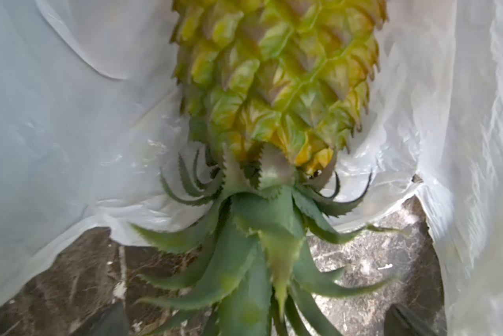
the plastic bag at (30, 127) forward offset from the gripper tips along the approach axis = 0.10 meters
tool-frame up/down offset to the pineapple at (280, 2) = up 0.09 meters
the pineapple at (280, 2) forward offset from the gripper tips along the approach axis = 0.04 meters
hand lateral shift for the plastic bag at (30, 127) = left 0.14 meters
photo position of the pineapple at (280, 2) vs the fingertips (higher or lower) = higher
